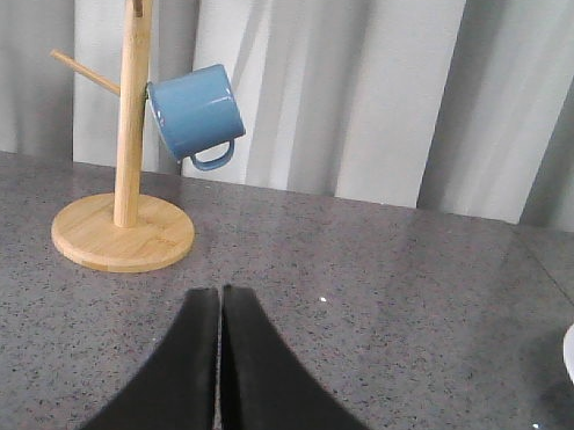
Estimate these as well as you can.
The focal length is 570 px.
For my lab report, what is the width of the cup at <194, 106>? A rough figure will do.
Answer:
7 cm
Work out how far the cup at <194, 106> is from the camera's viewpoint. A rough figure will do.
Answer:
46 cm
How far away does the wooden mug tree sit from the point where this was shot? A rough figure will do.
Answer:
52 cm
